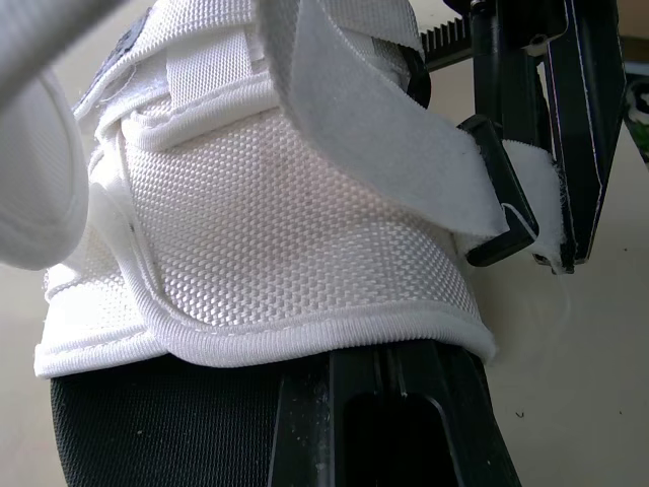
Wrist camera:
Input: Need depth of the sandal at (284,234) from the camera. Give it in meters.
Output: 0.068
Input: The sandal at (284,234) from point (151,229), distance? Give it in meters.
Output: 0.029
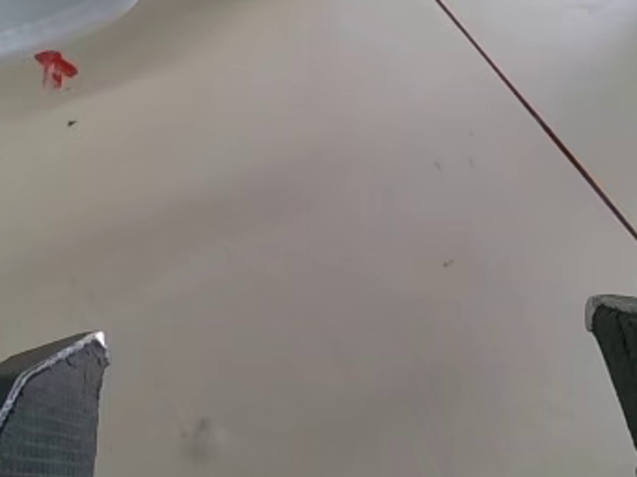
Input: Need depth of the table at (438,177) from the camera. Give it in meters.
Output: 0.233
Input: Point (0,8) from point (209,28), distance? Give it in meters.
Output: 0.086
